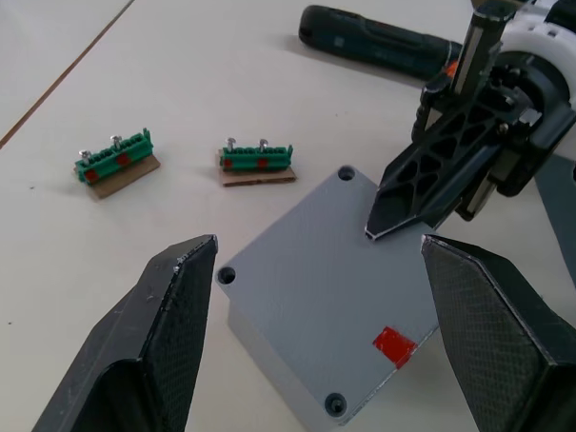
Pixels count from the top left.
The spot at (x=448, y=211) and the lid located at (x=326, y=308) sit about 64 mm from each other.
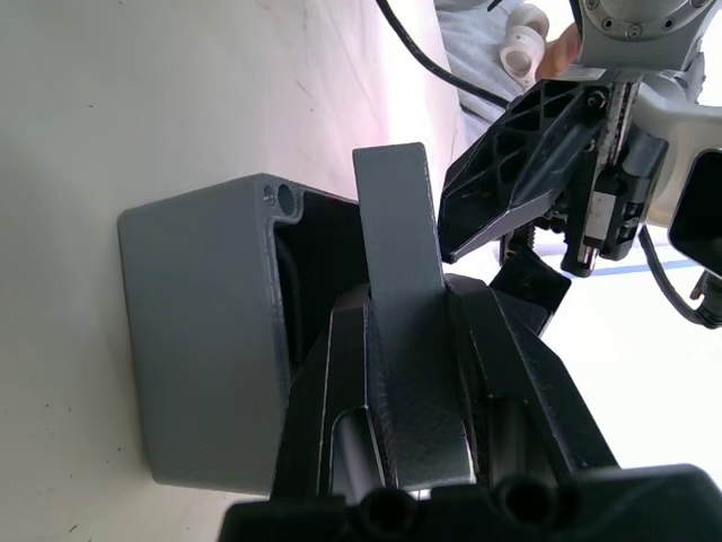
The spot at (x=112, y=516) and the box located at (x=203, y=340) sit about 43 mm from each other.
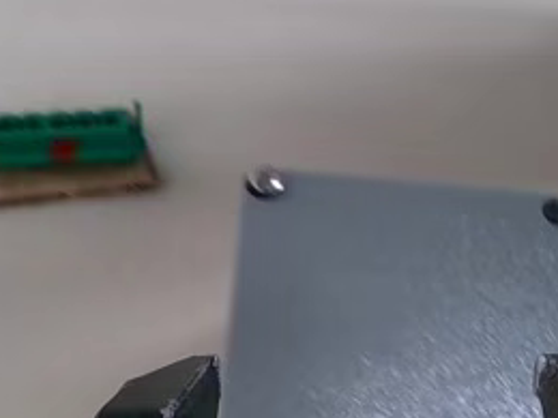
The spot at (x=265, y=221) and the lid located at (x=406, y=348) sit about 37 mm from each other.
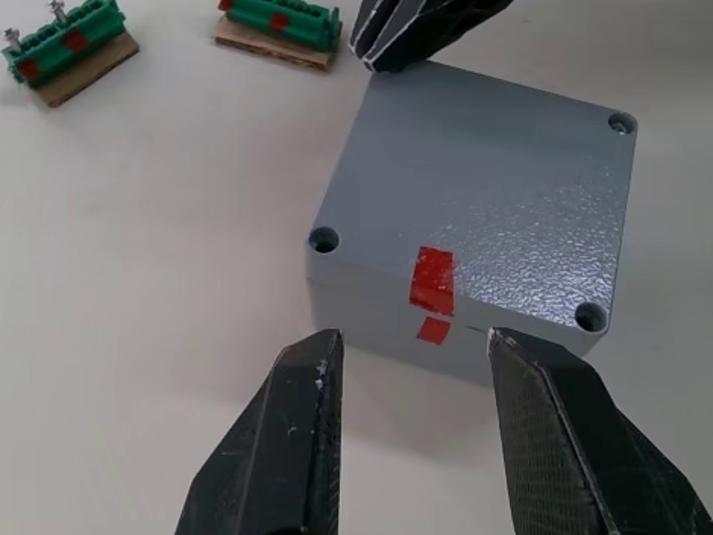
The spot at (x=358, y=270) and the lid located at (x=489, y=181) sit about 45 mm from each other.
